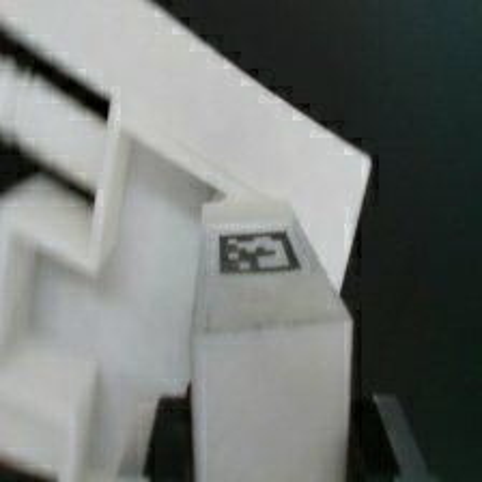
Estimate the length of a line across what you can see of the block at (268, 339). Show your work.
Physical span ≈ 3.0 cm
Opposite edges: (194, 339), (351, 339)
Span in pixels = 351 - 194 = 157 px
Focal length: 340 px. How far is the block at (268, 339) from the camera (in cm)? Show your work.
Distance = focal length * physical span / span in pixels = 340 * 3.0 / 157 = 6.5 cm
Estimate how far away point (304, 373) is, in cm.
6.5
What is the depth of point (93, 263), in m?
0.125
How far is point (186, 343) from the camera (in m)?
0.160
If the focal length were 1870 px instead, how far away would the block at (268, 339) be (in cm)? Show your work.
Distance = focal length * physical span / span in pixels = 1870 * 3.0 / 157 = 35.7 cm
